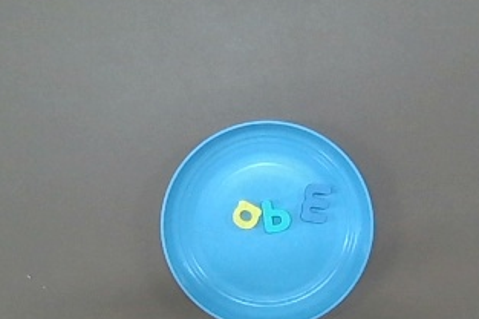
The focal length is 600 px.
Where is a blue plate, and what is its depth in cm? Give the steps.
Position in the image: (265, 207)
Edge pixels: (161, 226), (372, 226)
Apparent span = 372 - 161 = 211 px
True span ~ 19.6 cm
Depth = focal length * true span / apparent span = 600 * 19.6 / 211 = 55.7 cm
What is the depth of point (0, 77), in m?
0.552
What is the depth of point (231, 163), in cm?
55.9
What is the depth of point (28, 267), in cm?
57.9
